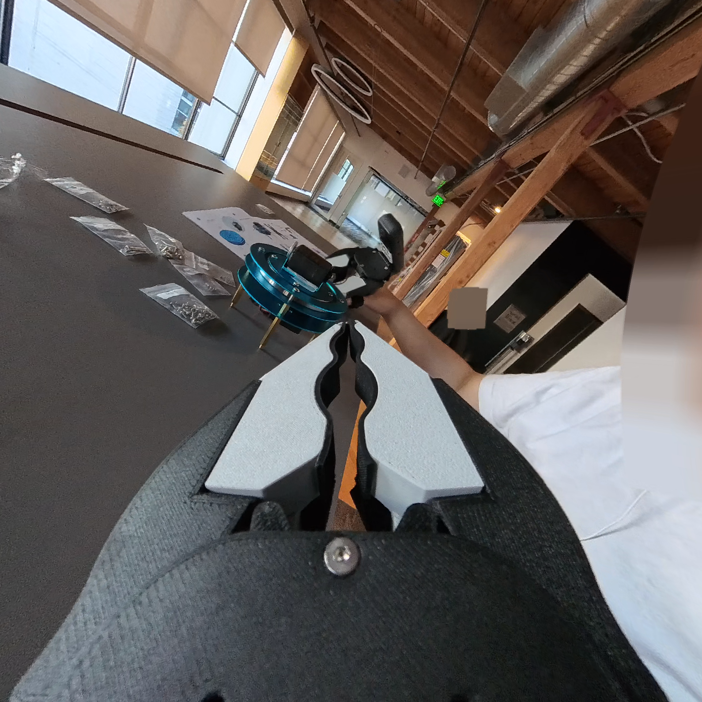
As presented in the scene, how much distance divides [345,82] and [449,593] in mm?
6253

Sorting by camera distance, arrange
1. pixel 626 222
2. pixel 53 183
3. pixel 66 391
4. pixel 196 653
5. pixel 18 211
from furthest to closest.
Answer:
1. pixel 626 222
2. pixel 53 183
3. pixel 18 211
4. pixel 66 391
5. pixel 196 653

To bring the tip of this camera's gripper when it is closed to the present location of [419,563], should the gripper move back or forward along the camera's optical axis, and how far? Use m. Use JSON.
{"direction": "back", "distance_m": 0.104}

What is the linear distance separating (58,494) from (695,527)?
386mm

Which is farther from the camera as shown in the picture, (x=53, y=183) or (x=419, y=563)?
(x=53, y=183)

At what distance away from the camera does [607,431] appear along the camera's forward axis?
0.29 metres

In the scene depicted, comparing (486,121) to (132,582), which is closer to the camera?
(132,582)

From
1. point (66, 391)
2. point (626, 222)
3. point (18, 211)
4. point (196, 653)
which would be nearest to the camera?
point (196, 653)

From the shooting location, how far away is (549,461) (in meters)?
0.31

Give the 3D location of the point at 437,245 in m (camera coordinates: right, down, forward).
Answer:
(1.384, -1.696, 4.735)

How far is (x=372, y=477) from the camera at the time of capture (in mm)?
72

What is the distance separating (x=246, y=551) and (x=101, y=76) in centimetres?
527.7

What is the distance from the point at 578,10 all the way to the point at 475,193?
283.5 centimetres

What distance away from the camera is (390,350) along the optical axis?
4.33 inches

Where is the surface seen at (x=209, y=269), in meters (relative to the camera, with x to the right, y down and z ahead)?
(-0.175, -0.101, 0.364)

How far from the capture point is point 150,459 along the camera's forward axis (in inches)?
6.51

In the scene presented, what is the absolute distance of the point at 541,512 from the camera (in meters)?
0.06

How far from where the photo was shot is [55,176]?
0.32m

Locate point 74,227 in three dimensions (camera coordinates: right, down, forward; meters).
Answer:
(-0.260, -0.116, 0.277)

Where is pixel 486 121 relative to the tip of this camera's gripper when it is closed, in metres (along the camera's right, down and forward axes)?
(1.885, -3.192, 3.956)

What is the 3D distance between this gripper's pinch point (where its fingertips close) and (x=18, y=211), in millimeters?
316

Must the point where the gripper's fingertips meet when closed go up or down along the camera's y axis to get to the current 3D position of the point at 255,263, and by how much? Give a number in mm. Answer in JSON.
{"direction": "up", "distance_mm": 74}

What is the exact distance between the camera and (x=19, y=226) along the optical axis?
23.7cm

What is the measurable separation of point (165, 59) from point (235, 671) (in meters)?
5.51

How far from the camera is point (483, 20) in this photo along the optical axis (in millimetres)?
2905

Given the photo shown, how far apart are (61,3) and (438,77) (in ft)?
13.27
